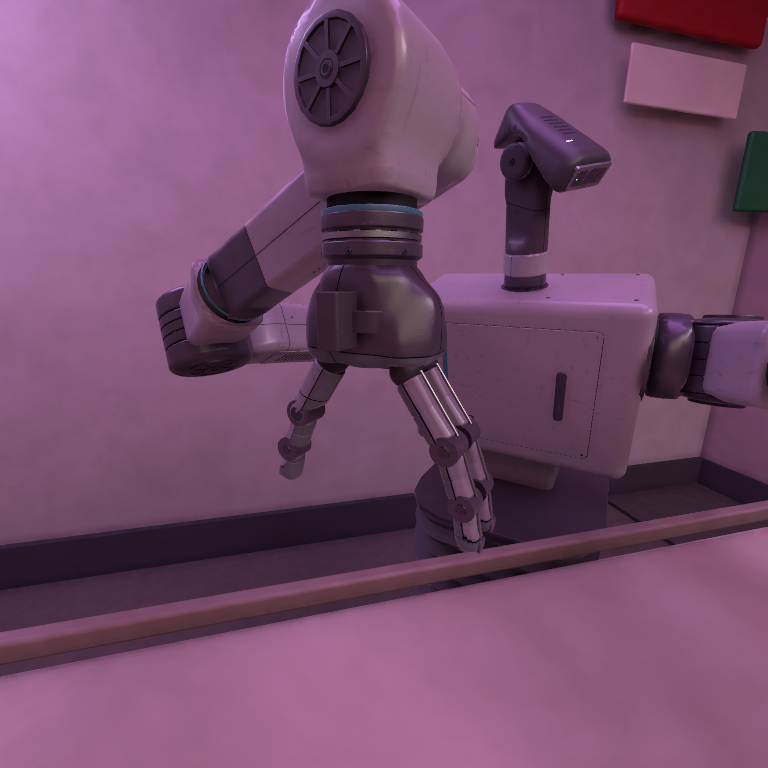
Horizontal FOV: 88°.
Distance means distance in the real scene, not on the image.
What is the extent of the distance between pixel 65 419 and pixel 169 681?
155.0 cm

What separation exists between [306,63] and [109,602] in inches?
75.94

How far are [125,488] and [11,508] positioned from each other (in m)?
0.396

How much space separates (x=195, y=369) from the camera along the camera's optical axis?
492 mm

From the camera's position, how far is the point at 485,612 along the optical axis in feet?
1.379

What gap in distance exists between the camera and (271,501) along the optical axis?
179.4 cm

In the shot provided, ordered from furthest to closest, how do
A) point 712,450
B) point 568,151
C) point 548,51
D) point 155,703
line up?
point 712,450
point 548,51
point 568,151
point 155,703

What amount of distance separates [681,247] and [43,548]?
3.208 metres

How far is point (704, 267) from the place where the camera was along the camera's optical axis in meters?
2.100

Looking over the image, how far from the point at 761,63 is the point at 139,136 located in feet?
9.136

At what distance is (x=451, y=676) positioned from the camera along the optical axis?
0.351 meters

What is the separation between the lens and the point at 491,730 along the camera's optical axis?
309mm

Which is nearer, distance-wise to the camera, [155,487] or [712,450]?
[155,487]

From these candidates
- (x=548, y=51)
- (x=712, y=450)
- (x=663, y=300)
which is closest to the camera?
(x=548, y=51)

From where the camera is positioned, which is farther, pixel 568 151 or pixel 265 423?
pixel 265 423

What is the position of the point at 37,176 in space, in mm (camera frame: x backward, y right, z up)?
(-1311, -1147, 687)

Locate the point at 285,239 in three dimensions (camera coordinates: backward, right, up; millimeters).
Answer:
(-332, -83, 121)

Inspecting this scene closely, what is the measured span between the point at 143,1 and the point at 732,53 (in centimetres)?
248.3

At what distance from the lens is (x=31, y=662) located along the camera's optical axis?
4.160 feet

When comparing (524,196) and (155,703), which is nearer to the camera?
(155,703)

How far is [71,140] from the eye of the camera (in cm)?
131.1

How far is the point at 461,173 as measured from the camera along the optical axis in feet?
0.891

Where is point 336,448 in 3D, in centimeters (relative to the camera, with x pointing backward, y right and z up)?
(-181.3, -21.7, -29.5)
